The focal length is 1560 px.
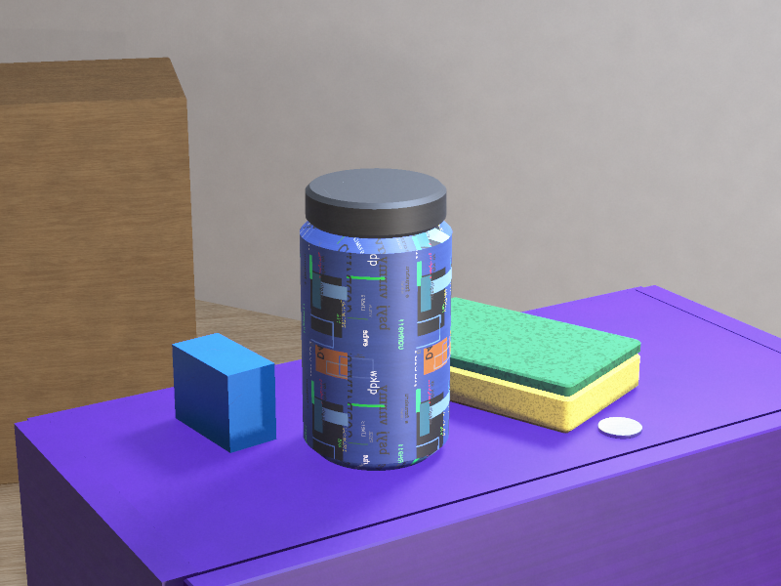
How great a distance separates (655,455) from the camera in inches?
26.96

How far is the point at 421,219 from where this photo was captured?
2.086 feet

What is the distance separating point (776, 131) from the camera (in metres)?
3.531

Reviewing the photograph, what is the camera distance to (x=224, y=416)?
2.244 ft

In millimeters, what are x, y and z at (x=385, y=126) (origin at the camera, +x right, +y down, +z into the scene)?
(-14, -430, 4040)

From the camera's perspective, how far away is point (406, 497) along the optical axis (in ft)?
2.119

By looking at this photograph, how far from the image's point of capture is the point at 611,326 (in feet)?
2.748

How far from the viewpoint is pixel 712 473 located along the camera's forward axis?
2.291 feet

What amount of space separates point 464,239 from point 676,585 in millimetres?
3324

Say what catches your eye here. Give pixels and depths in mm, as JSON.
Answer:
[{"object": "jar", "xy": [376, 317], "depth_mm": 640}, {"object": "block", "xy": [225, 392], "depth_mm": 679}]

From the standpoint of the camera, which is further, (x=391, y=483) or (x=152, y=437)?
(x=152, y=437)

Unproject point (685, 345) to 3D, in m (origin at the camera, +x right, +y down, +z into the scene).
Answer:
(0.153, 0.027, 0.812)

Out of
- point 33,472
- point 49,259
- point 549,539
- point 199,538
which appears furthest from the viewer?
point 49,259

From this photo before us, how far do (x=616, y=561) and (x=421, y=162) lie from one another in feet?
11.043

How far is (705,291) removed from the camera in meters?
3.729

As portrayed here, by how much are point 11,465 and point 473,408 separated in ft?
9.159

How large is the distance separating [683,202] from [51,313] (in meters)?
1.486

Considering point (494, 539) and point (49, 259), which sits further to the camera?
point (49, 259)
